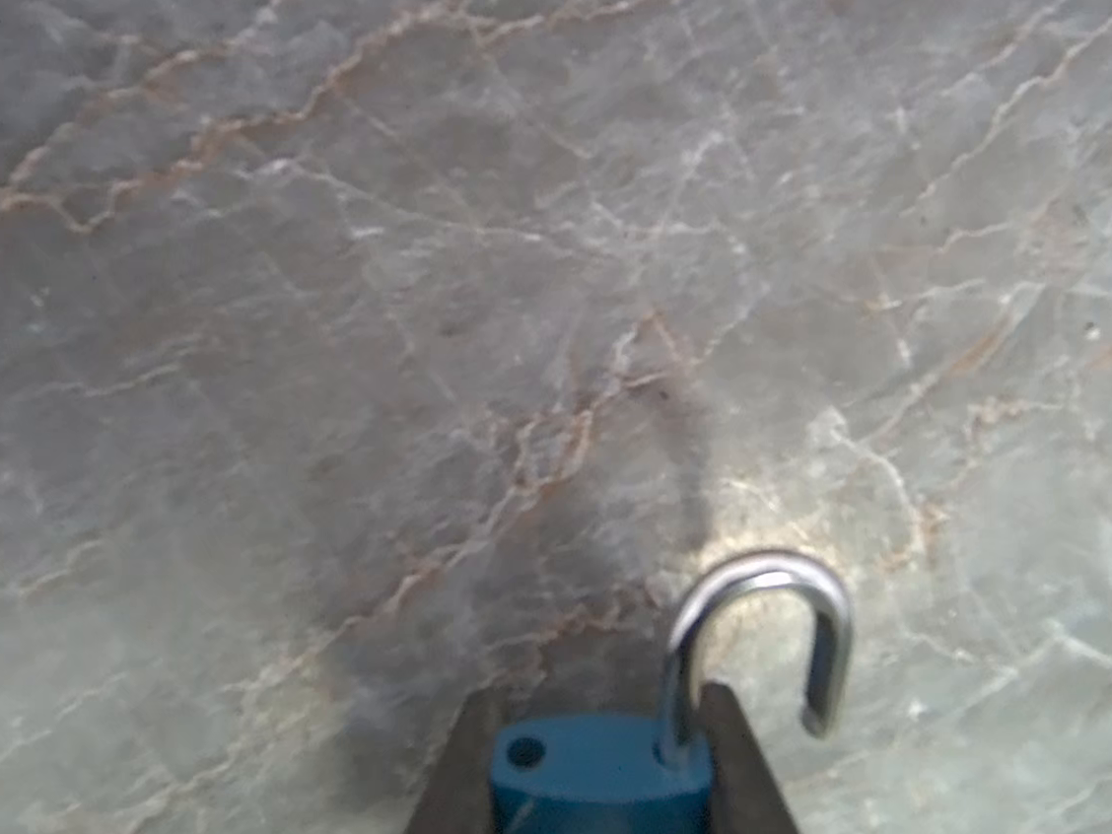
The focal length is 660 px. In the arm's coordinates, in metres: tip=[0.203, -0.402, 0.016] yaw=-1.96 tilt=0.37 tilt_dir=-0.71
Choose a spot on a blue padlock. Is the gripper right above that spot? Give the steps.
Blue padlock: at (601, 783)
Going straight down, the gripper lands at: (574, 711)
Gap right in the image ~ -0.001 m
Gap up in the image ~ 0.009 m (as if seen from straight overhead; perspective puts the point's pixel below the landing spot)
Image right, in the arm's axes = (cos(yaw), sin(yaw)) = (cos(-1.96), sin(-1.96)) = (-0.379, -0.925)
Image up, in the arm's axes = (-sin(yaw), cos(yaw)) = (0.925, -0.379)
Move = gap right * image right + gap up * image up = -0.001 * (-0.379, -0.925) + 0.009 * (0.925, -0.379) = (0.009, -0.002) m
Target = tip + move = (0.203, -0.402) + (0.009, -0.002) = (0.212, -0.404) m
Distance to move = sqrt(0.009**2 + (-0.002)**2) = 0.009 m
Lined up (within 0.02 m)? 0.009 < 0.02, so yes
